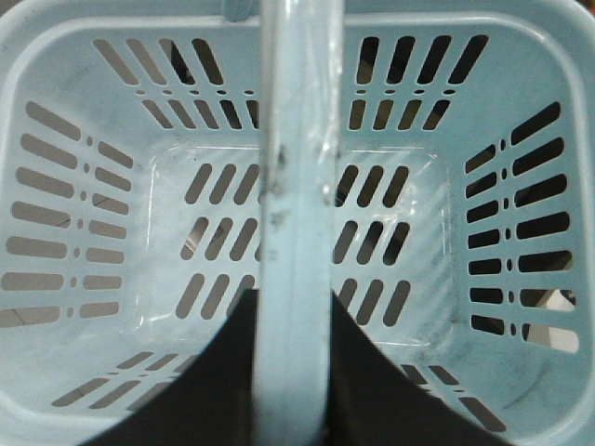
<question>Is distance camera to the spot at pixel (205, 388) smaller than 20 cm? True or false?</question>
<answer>True</answer>
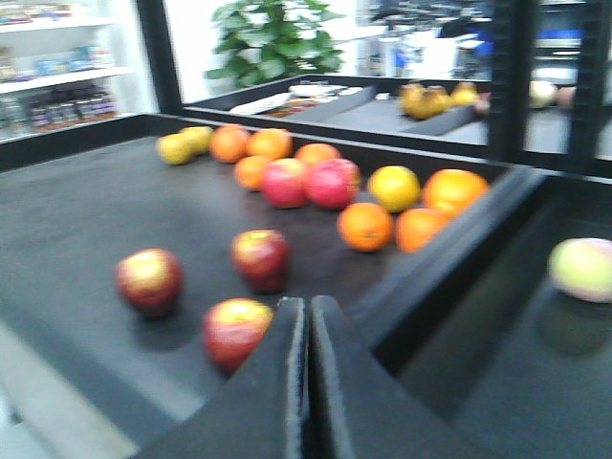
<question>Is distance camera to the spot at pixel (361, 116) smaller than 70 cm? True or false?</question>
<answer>False</answer>
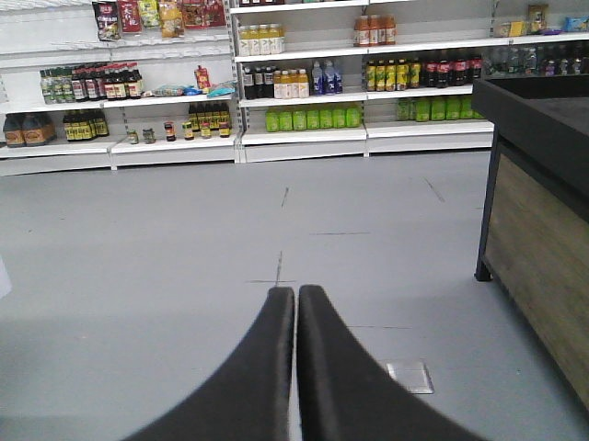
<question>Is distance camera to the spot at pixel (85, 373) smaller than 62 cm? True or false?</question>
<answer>False</answer>
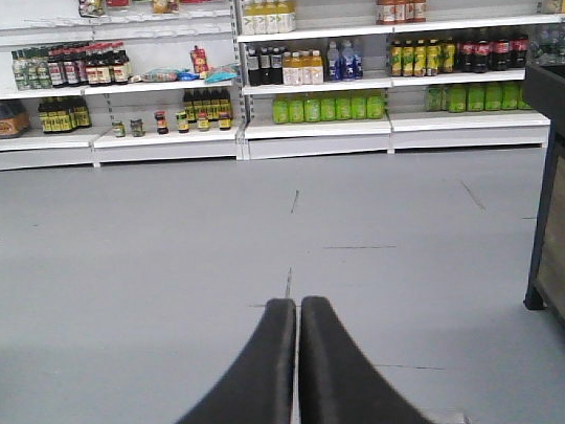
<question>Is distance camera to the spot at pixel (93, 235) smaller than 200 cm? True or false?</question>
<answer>False</answer>
